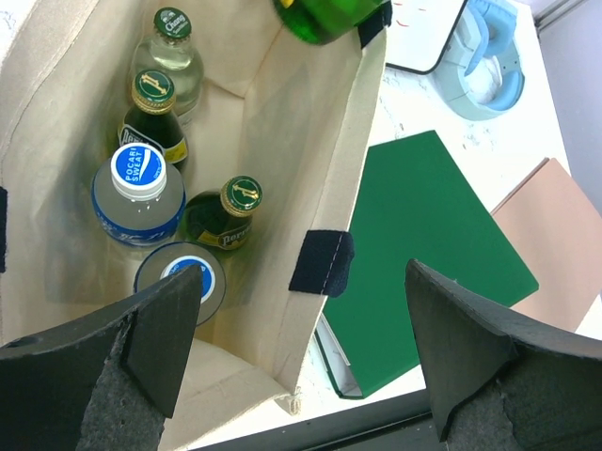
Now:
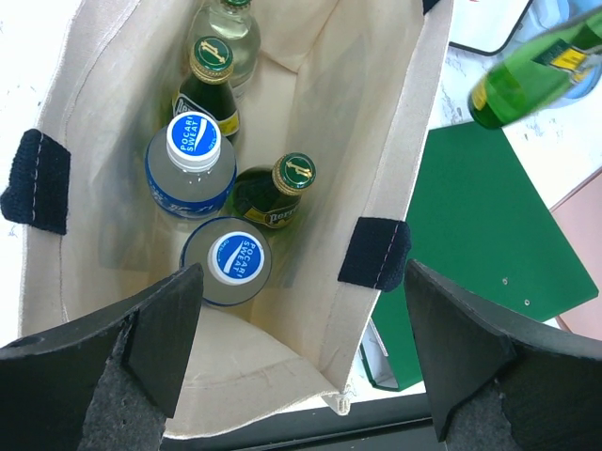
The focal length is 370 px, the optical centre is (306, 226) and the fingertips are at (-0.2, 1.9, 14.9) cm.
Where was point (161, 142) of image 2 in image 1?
[106, 173]
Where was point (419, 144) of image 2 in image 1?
[359, 162]
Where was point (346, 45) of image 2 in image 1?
[289, 72]
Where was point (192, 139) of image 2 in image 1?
[137, 169]
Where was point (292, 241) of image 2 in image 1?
[249, 261]
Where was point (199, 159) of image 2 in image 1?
[145, 188]
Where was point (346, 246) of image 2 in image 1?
[296, 258]
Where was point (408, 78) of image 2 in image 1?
[350, 104]
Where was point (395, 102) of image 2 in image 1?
[338, 126]
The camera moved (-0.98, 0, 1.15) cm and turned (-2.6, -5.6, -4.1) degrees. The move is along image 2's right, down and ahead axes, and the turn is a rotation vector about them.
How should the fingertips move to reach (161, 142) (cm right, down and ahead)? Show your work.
Match in image 1: (106, 173)
Lens distortion: small
With the camera's turn undone = (106, 173) rotated by (2.6, 5.6, 4.1) degrees = (154, 146)
Parallax in x = 154 - 161 = -7 px, too small to triangulate
Depth by eye ~ 23.3 cm
Right of the camera = (x - centre x) * depth / focal length = (161 - 306) * 23.3 / 370 = -9.1 cm
Down from the camera = (y - centre y) * depth / focal length = (142 - 226) * 23.3 / 370 = -5.3 cm
From the fingertips = (right, down, depth) - fingertips = (-9.1, -5.3, 23.3) - (-0.2, 1.9, 14.9) = (-8.9, -7.2, 8.4) cm
Between the fingers? no
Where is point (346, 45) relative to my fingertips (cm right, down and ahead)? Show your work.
Match in image 1: (289, 72)
Lens distortion: small
With the camera's turn undone = (289, 72) rotated by (2.6, 5.6, 4.1) degrees = (337, 52)
Parallax in x = 337 - 346 = -9 px, too small to triangulate
Depth by eye ~ 34.0 cm
Right of the camera ~ 3.7 cm
Down from the camera ~ -16.8 cm
From the fingertips = (right, down, depth) - fingertips = (3.7, -16.8, 34.0) - (-0.2, 1.9, 14.9) = (3.9, -18.7, 19.1) cm
Between the fingers? no
